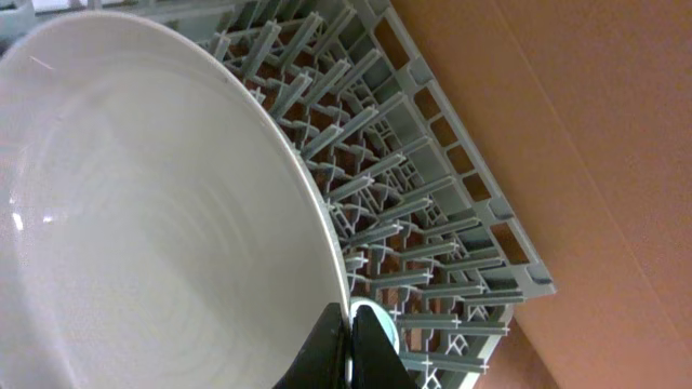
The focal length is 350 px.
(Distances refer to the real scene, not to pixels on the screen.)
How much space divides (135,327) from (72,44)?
4.75 inches

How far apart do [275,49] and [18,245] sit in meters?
0.30

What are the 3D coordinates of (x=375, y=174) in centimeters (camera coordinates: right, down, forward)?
(3.7, -2.1, 39.4)

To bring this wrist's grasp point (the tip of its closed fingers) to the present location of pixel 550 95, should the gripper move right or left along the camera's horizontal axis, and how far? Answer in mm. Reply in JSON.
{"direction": "right", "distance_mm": 224}

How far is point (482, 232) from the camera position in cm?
45.8

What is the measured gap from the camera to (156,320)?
0.16 meters

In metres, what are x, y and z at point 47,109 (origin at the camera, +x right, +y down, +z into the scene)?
(-0.120, -0.034, 0.141)

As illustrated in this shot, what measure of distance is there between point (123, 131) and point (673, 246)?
50.1 cm

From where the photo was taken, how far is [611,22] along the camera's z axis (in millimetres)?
321

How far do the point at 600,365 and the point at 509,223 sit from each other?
0.26 meters

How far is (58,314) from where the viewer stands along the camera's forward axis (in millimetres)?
158

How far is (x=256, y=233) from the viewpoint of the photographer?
0.13 meters

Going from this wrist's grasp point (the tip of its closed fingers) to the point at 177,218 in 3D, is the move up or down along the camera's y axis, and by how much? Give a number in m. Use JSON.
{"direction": "up", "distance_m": 0.024}

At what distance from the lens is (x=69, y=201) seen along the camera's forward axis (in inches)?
5.99

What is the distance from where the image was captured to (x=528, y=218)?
449 millimetres

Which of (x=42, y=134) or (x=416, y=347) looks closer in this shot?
(x=42, y=134)

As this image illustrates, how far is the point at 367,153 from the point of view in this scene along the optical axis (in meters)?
0.42

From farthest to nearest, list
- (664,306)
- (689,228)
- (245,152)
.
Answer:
(664,306)
(689,228)
(245,152)

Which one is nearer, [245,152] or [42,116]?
[245,152]

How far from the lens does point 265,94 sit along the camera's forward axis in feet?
1.25

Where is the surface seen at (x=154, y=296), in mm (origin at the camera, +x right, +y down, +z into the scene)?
(-85, 46, 156)

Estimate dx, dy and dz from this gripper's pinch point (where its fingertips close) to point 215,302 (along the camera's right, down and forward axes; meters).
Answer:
(-0.055, 0.012, 0.056)

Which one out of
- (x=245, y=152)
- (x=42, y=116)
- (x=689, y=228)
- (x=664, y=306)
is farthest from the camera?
(x=664, y=306)

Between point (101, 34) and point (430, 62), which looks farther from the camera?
point (430, 62)

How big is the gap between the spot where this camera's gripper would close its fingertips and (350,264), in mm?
258

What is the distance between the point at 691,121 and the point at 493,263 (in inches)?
8.82

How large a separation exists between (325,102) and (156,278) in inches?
12.27
